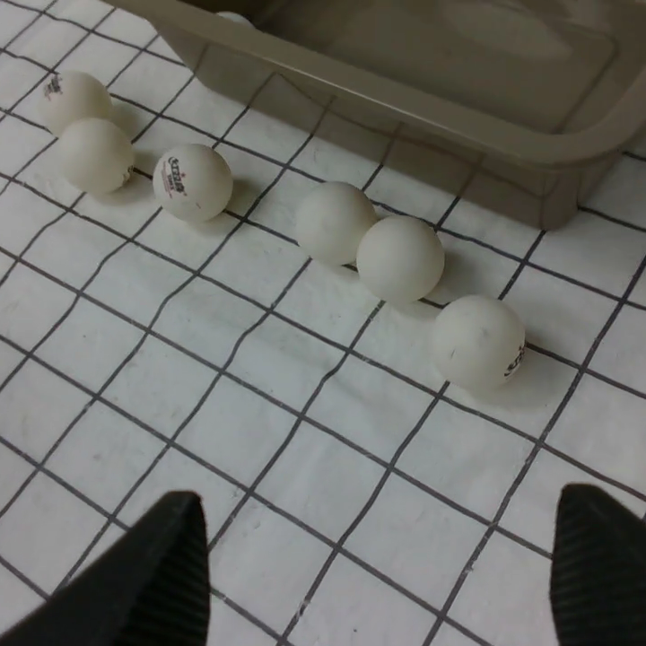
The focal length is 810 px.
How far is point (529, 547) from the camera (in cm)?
25.8
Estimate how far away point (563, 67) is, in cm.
32.2
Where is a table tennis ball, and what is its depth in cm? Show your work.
Location: (479, 330)
Opposite edges: (434, 321), (519, 363)
Size in pixels = sqrt((519 - 434)^2 + (363 - 321)^2) = 95 px
True size ≈ 3.2 cm
Distance from the camera = focal length * true size / size in pixels = 810 * 3.2 / 95 = 27.3 cm
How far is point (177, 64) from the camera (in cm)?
39.5
